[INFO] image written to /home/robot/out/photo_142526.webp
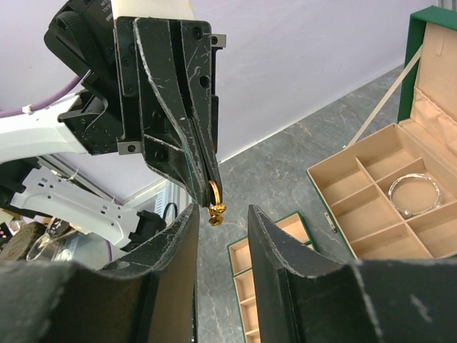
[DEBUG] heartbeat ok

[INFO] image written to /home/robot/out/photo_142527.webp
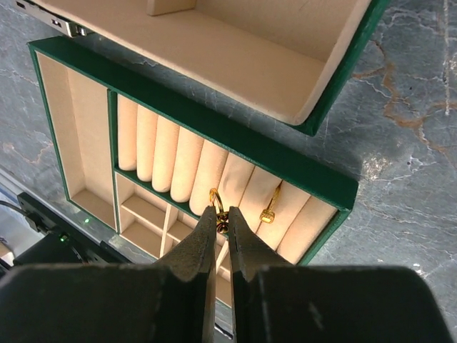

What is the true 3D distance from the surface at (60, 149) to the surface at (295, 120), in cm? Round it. 23 centimeters
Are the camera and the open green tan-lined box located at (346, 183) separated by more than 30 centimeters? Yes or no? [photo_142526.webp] yes
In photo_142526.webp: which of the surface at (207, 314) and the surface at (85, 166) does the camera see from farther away the surface at (85, 166)
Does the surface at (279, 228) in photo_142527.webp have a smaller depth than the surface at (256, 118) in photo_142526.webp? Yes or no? yes
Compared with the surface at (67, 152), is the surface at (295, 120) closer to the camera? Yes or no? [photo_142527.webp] yes
